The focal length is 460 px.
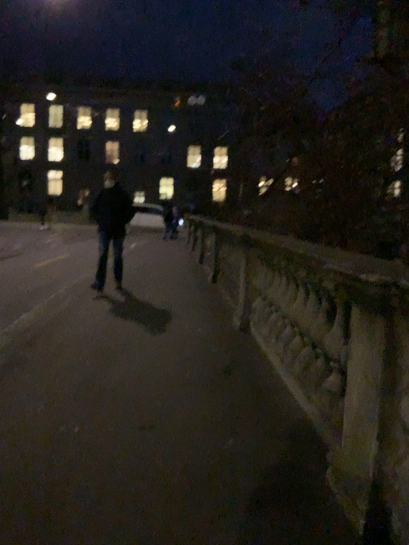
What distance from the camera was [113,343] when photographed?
4.53 m

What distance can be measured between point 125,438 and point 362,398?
142 cm

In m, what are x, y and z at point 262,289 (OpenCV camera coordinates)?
(0.55, 0.22, 4.27)

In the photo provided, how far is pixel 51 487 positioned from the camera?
2.18m

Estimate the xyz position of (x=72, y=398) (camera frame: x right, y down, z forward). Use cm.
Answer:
(-93, 93, 323)

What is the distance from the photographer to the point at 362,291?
1.79 m

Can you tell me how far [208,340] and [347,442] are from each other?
8.63 ft

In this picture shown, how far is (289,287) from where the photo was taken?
354 centimetres

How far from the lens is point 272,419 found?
2.89 metres

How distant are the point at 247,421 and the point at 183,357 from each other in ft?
4.31

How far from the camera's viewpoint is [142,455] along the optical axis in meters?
2.47

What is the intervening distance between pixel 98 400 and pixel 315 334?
1.56 m

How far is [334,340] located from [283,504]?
0.91 m

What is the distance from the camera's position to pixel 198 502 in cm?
207

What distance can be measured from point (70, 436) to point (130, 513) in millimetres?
830

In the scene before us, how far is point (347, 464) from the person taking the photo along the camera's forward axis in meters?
2.00

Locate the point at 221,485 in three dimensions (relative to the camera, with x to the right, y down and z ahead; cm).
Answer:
(9, 106, 220)

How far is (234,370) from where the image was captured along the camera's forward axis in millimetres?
3730
